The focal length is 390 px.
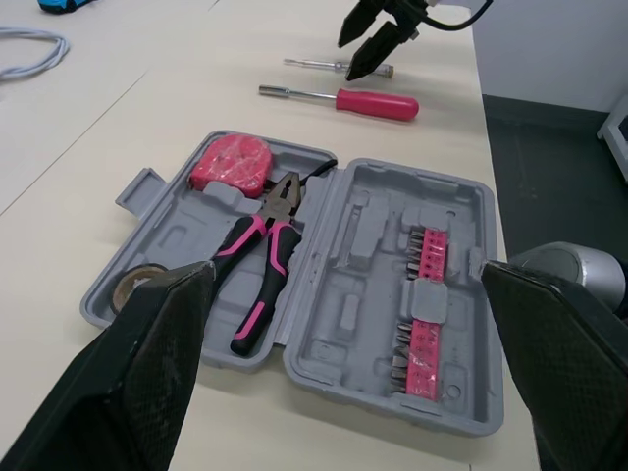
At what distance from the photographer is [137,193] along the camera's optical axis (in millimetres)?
277

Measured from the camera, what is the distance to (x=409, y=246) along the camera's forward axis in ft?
0.917

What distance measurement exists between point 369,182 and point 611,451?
27.6 cm

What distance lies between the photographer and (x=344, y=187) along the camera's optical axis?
301 millimetres

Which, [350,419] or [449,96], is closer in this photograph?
[350,419]

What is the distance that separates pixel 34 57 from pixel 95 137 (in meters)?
0.217

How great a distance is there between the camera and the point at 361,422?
21.3 cm

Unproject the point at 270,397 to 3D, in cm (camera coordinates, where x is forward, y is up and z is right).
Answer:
(21.9, -9.1, -2.6)

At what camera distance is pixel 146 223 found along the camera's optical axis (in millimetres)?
271

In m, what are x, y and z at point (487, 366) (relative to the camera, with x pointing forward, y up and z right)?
(0.215, -0.072, 0.096)

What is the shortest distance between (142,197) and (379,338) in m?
0.192

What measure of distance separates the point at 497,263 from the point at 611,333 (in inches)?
1.55

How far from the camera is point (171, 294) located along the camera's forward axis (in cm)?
7.3

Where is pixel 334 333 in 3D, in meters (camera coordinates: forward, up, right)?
(0.239, -0.059, 0.011)

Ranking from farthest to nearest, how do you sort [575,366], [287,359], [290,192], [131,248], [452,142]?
[452,142], [290,192], [131,248], [287,359], [575,366]

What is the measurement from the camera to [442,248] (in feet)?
0.884

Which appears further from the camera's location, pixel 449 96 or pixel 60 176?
pixel 449 96

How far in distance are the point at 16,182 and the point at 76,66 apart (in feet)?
0.700

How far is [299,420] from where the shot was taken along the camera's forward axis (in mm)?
212

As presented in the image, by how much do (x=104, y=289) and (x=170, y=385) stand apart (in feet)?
0.633

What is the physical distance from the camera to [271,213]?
0.286 meters

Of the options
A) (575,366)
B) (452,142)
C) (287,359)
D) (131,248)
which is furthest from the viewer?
(452,142)

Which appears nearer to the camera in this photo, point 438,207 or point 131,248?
point 131,248
